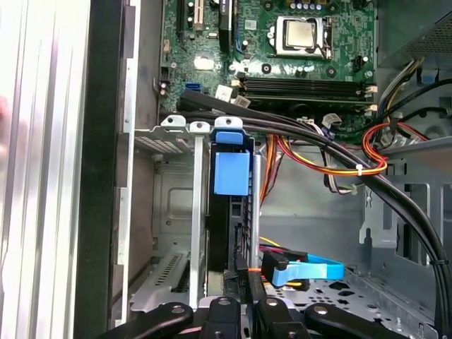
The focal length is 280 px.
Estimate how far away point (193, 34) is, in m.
0.315
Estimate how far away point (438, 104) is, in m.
0.328
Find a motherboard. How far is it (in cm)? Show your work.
Pixel: (292, 56)
Opposite edges: (161, 64), (373, 64)
Span in the image = 373 − 161 = 212 px
Real span ≈ 24.4 cm
Depth = focal length × real span ÷ span in the image = 280 × 24.4 ÷ 212 = 32.2 cm
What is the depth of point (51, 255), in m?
0.326
